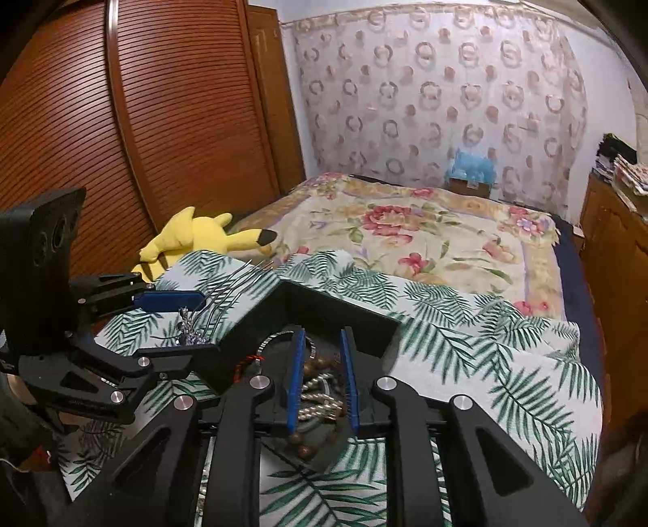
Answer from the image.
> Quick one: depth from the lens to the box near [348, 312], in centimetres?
21.2 centimetres
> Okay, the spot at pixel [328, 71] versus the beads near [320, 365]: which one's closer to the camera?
the beads near [320, 365]
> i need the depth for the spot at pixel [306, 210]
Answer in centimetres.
112.6 centimetres
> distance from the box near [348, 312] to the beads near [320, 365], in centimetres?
5.1 centimetres
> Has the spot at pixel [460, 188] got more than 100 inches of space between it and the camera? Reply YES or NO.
NO
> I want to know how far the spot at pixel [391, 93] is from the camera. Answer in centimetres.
146.7 centimetres
